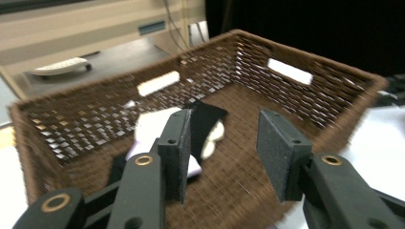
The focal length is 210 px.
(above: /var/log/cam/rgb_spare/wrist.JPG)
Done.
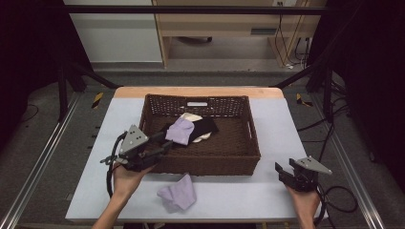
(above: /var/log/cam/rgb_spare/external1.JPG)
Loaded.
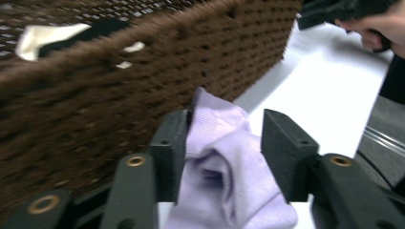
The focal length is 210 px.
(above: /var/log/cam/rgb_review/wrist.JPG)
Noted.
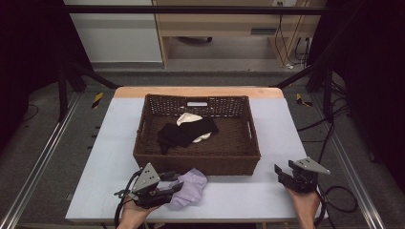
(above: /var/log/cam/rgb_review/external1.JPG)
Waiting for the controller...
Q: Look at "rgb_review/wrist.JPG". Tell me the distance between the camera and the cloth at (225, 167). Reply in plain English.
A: Looks like 13.9 centimeters.
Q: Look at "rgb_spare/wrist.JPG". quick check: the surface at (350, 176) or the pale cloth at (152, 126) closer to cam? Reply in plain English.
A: Looks like the surface at (350, 176).
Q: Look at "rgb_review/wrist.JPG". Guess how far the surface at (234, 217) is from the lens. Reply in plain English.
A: I'd estimate 14.1 centimeters.
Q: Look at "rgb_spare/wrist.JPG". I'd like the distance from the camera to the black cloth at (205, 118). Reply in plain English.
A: I'd estimate 35.0 centimeters.
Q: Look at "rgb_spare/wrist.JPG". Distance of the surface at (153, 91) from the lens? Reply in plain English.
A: It's roughly 35.2 centimeters from the lens.
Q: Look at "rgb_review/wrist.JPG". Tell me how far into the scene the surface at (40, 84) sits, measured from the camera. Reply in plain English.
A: Somewhere near 8.3 centimeters.
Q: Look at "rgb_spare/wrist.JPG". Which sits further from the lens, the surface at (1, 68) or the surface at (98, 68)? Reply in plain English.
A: The surface at (98, 68) is further.
